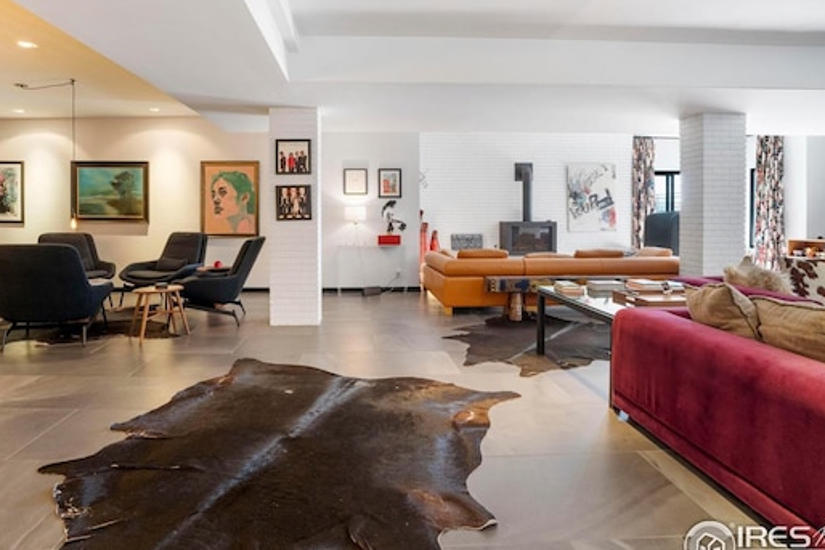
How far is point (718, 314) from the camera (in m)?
2.287
